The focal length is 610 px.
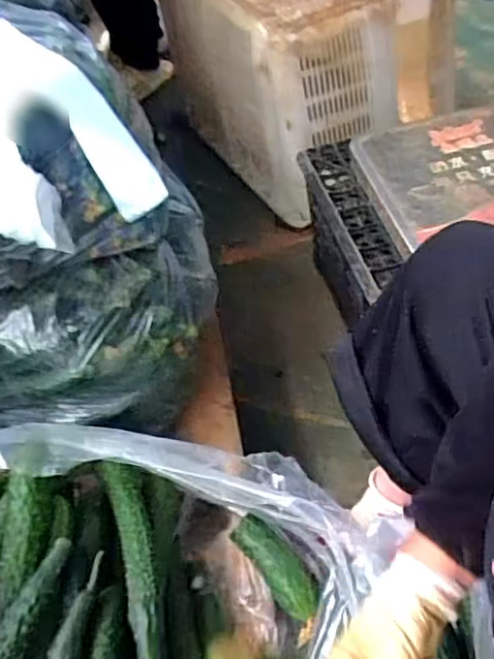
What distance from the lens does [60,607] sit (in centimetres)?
62.0

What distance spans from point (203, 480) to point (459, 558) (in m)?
0.307

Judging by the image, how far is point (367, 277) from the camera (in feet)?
2.935

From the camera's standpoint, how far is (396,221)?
2.678 ft

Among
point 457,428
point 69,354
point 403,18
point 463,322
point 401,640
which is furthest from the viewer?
point 403,18

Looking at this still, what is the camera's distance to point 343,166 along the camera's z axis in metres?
1.089

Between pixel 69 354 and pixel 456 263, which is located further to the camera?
pixel 69 354

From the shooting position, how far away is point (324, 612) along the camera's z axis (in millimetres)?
600

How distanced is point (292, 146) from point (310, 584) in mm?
909

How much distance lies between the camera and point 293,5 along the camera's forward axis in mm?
1239

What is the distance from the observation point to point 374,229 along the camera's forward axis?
3.218 ft

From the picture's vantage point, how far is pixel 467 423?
427 mm

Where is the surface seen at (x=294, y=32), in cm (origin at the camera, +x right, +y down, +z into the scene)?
(10.2, -50.8, 116.4)

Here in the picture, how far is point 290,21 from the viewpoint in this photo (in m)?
1.182

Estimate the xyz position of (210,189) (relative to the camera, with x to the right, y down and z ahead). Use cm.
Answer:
(-6.3, -31.3, 154.2)

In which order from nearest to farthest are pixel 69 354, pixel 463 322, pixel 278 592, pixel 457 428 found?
1. pixel 457 428
2. pixel 463 322
3. pixel 278 592
4. pixel 69 354

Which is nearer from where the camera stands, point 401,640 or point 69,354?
point 401,640

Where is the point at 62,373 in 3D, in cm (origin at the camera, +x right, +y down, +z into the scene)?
(-19.9, 5.8, 75.5)

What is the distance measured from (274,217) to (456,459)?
110.7 centimetres

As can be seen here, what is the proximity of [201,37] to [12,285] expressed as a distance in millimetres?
854

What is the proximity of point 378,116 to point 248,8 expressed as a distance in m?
0.303

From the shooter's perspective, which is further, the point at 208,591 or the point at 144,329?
the point at 144,329

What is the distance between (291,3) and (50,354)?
0.861m
